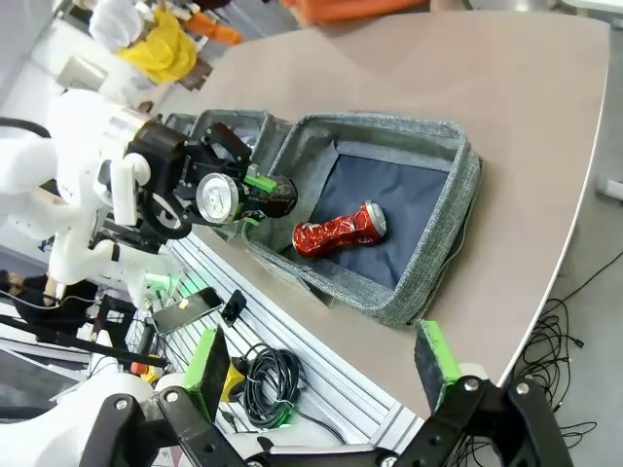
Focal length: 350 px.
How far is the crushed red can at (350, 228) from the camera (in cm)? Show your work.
Real size ≈ 12.9 cm
Edges: (295, 248), (384, 217)
Size in pixels = √((384 − 295)² + (248 − 217)²) = 94 px
Distance from the camera = focal length × real size ÷ size in pixels = 350 × 12.9 ÷ 94 = 48.0 cm
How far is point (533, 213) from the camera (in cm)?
33.3
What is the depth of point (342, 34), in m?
0.69
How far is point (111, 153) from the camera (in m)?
0.38
